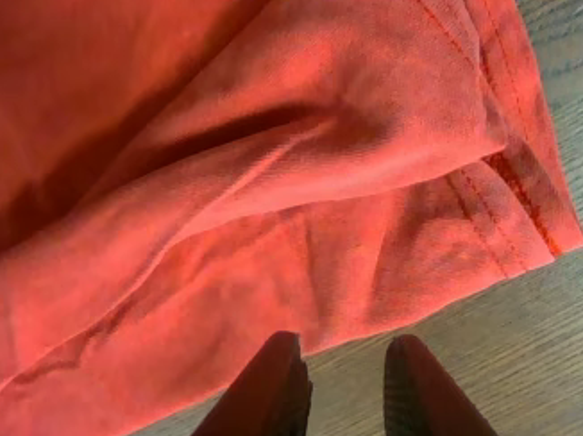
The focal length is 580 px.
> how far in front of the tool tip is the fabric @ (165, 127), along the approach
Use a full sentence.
Projected onto the approach axis, the distance from the fingertips to the fabric @ (165, 127) comes to 3.7in.
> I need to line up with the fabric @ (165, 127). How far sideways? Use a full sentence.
The off-center distance of the fabric @ (165, 127) from the gripper centerline is 2.2in left.
